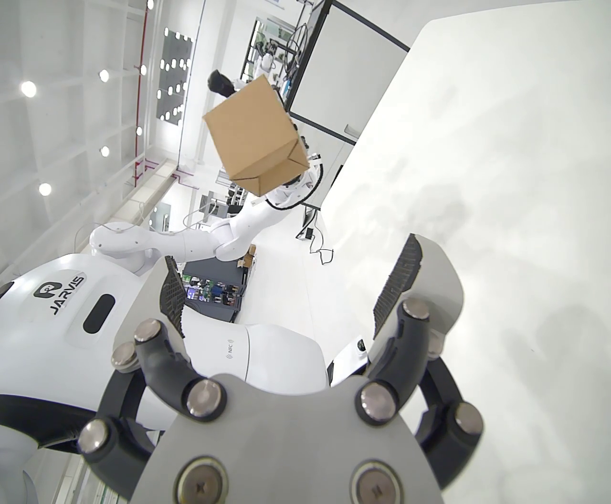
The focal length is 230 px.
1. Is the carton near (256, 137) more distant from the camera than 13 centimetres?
yes
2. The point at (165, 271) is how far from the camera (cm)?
10.1 centimetres
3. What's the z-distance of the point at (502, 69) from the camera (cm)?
32.1 centimetres
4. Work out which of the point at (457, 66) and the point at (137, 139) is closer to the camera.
the point at (457, 66)
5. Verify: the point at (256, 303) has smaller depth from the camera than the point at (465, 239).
no
